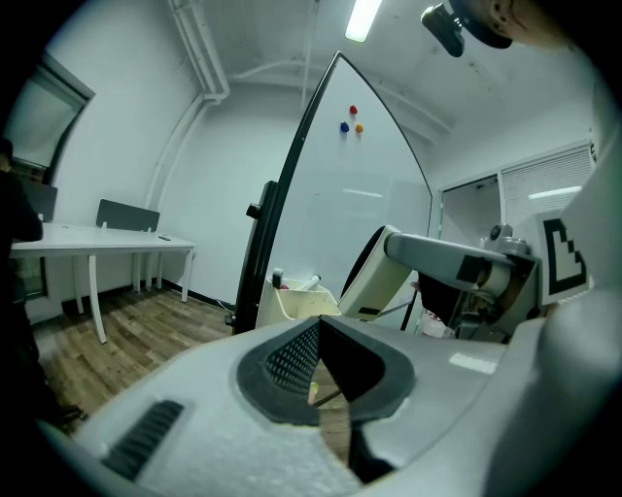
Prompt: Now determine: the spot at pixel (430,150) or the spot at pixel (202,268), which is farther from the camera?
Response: The spot at pixel (430,150).

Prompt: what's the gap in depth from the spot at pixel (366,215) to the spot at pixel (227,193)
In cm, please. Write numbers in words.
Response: One hundred fourteen centimetres.

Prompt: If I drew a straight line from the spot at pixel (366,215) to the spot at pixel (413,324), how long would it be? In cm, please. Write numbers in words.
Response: Two hundred twelve centimetres.

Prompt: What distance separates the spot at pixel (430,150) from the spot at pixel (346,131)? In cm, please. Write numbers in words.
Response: Two hundred ninety centimetres.

